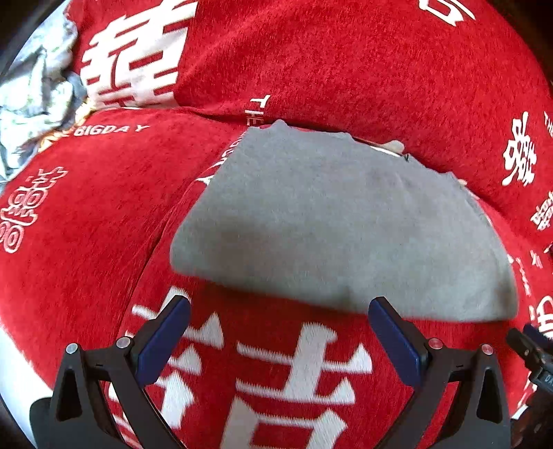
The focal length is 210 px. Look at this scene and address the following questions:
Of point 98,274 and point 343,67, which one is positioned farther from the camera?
point 343,67

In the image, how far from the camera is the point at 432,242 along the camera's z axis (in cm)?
16.6

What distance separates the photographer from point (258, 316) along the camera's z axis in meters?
0.142

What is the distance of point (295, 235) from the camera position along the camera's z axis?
160 millimetres

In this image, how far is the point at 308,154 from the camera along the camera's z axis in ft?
0.778

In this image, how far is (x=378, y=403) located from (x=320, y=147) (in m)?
0.285

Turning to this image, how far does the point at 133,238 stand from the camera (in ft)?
0.600

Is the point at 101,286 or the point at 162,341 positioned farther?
the point at 101,286

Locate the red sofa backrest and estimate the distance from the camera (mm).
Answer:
(346,62), 230 mm

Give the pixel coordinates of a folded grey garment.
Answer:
(338,220)

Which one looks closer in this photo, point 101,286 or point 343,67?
point 101,286

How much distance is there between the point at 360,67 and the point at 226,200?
284mm

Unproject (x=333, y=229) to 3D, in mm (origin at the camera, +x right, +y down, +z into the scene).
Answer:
(43, -4, 164)

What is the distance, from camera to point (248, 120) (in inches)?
13.60

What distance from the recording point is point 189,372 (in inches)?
4.52

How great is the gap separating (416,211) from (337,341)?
0.547ft

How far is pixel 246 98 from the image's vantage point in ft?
1.024

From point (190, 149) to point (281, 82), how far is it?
0.177 metres

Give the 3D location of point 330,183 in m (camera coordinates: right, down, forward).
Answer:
(0.052, -0.051, 0.204)
